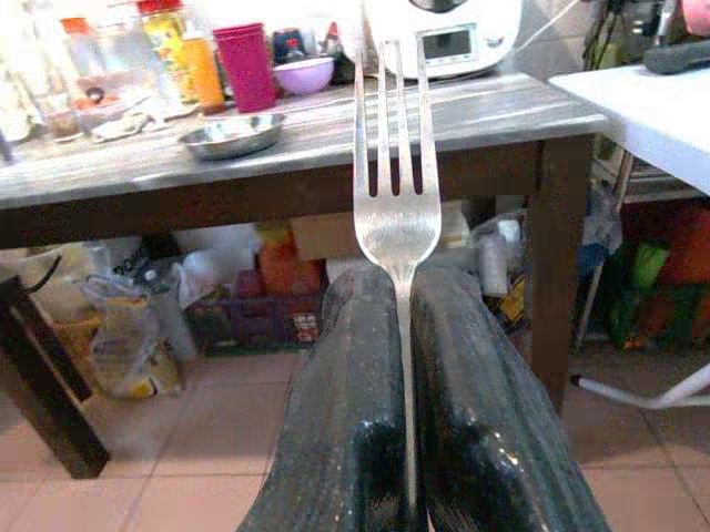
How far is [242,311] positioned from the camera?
4.164 ft

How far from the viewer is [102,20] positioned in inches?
42.25

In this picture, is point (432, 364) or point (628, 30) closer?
point (432, 364)

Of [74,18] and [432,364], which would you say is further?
[74,18]

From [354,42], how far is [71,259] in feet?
3.095

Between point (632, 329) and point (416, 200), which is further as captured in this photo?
point (632, 329)

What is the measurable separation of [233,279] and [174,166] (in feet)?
2.330

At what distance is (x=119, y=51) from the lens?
3.597ft

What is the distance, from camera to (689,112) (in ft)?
1.641

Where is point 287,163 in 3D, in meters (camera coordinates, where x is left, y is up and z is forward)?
(0.085, 0.120, 0.568)

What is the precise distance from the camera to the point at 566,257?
25.12 inches

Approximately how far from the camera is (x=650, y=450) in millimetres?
896

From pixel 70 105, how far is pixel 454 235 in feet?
2.989

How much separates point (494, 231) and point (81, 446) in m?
1.068

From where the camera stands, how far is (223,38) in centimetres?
84.6

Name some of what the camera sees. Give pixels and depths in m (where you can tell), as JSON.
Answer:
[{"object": "grey wooden bench", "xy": [466, 112], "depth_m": 0.627}, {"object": "silver fork", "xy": [397, 176]}]

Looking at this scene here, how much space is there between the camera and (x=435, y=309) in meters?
0.075

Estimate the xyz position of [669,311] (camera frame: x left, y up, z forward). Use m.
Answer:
(-0.691, -0.118, 0.988)
